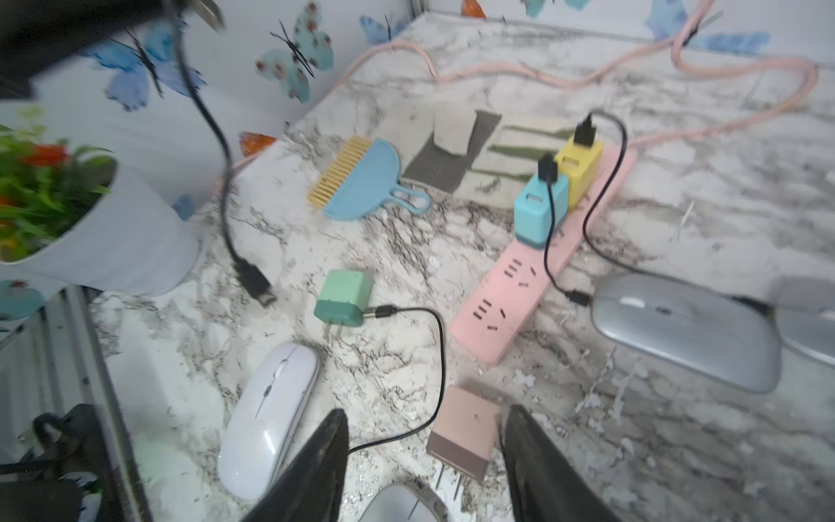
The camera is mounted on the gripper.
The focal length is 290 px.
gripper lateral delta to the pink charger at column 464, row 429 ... 0.03m right
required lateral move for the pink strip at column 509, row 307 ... right
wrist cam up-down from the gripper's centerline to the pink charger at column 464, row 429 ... 0.10m down
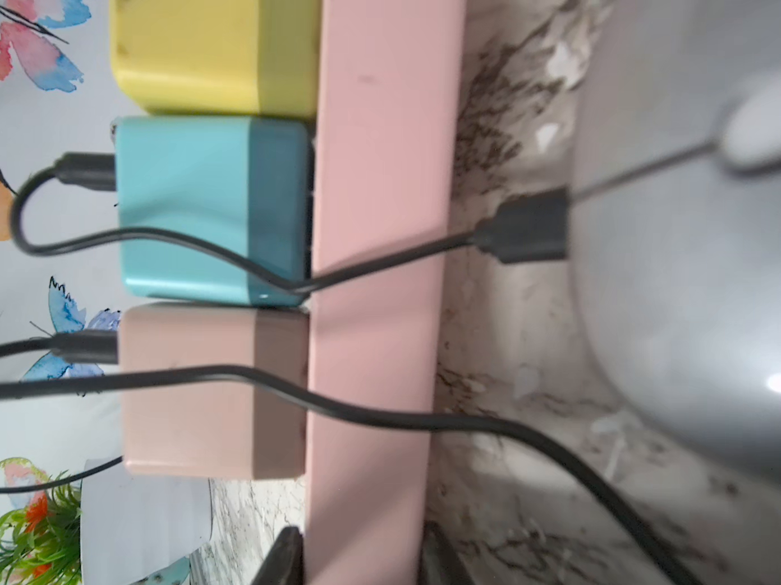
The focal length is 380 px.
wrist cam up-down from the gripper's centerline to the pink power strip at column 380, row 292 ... 0.06m up
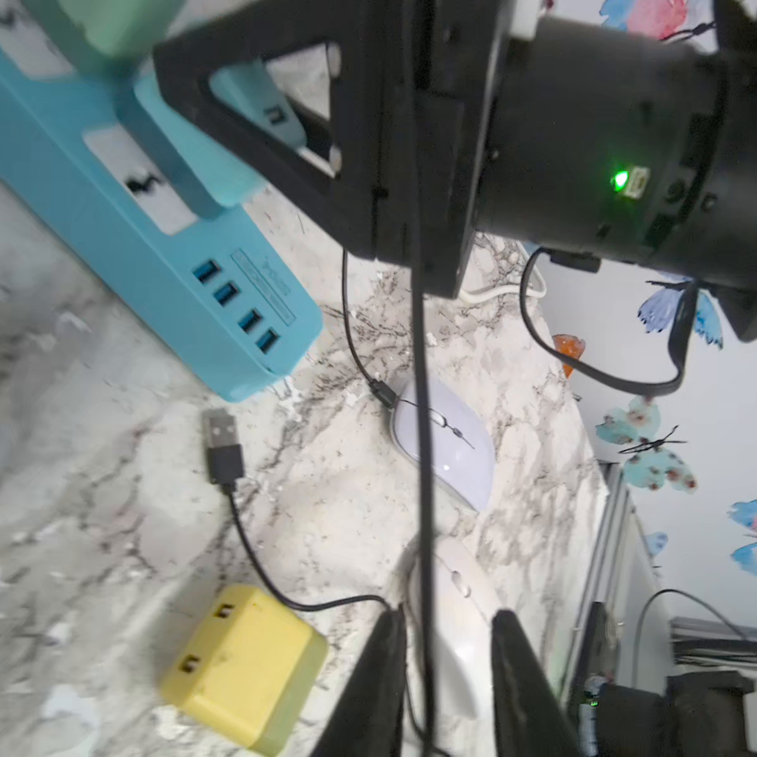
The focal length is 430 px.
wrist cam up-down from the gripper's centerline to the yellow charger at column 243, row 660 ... 0.06m down
